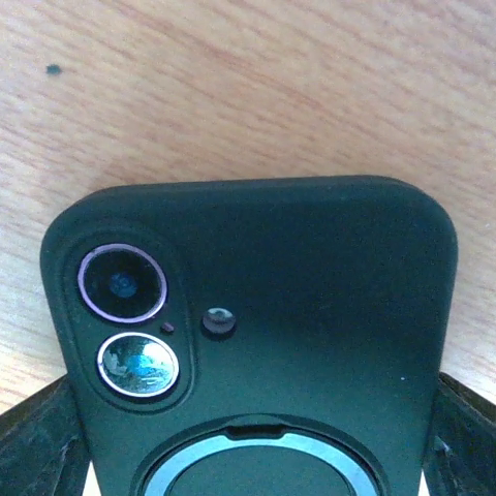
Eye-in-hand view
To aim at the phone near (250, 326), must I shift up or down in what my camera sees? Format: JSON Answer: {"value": "up"}
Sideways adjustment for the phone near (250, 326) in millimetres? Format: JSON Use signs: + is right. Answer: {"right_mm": -1}
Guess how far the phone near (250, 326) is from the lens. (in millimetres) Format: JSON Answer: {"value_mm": 76}
